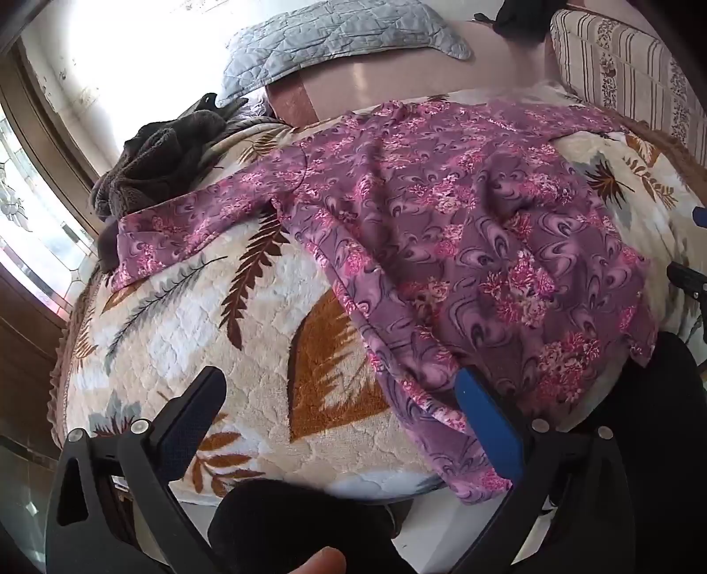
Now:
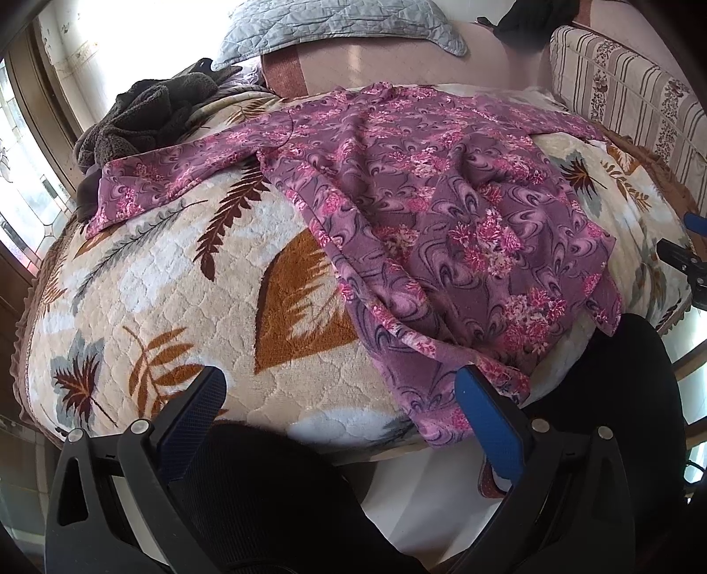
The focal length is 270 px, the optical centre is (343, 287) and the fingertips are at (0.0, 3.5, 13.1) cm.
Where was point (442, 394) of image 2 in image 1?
[473, 458]
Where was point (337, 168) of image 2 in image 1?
[356, 211]
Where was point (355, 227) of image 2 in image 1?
[380, 292]
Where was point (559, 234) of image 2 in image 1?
[593, 265]
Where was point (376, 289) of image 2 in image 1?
[405, 361]
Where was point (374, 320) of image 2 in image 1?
[404, 394]
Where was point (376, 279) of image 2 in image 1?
[405, 350]
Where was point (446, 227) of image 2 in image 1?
[477, 281]
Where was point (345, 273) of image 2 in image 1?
[373, 346]
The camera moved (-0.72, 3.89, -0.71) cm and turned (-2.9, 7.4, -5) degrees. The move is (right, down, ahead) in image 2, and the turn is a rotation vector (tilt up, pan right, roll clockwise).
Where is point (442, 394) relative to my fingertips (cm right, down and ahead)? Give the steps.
Match in image 1: (473, 458)
Lens distortion: too large to triangulate
Depth by eye ≈ 14.9 cm
Right of the camera ≈ 6.1 cm
Down from the camera ≈ 6.6 cm
Offset = (right, down, depth) − fingertips = (6.1, 6.6, 14.9) − (0.0, 3.5, 13.1) = (6.1, 3.1, 1.8) cm
Would closing now pinch that exact spot? no
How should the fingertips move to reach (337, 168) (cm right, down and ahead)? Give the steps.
Match in image 1: (356, 211)
Lens distortion: too large to triangulate
Depth by eye ≈ 28.2 cm
Right of the camera ≈ -0.7 cm
Down from the camera ≈ -13.4 cm
Offset = (right, down, depth) − fingertips = (-0.7, -13.4, 28.2) − (0.0, 3.5, 13.1) = (-0.7, -16.9, 15.1) cm
Would closing now pinch that exact spot? no
